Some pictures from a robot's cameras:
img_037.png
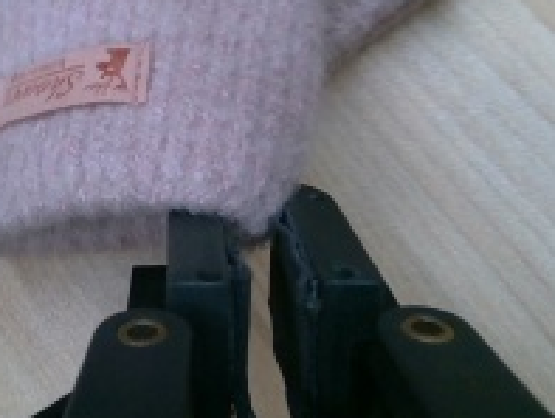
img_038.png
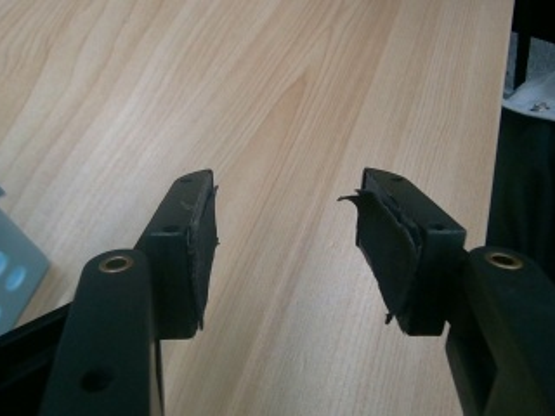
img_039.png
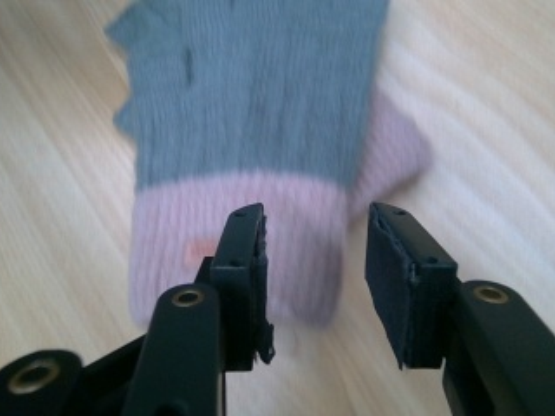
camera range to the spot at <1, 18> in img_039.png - 20.9 cm
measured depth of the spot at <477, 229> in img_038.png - 20.1 cm
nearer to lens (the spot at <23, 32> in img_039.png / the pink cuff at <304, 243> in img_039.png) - the pink cuff at <304, 243> in img_039.png
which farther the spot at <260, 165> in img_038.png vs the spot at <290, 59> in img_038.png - the spot at <290, 59> in img_038.png
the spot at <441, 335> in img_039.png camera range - 7.4 cm
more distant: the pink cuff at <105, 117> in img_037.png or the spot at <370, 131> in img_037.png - the spot at <370, 131> in img_037.png
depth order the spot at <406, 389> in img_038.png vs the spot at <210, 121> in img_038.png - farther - the spot at <210, 121> in img_038.png
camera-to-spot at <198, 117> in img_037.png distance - 8.5 cm
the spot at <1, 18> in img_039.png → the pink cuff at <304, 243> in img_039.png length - 21.1 cm
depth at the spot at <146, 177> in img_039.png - 15.4 cm
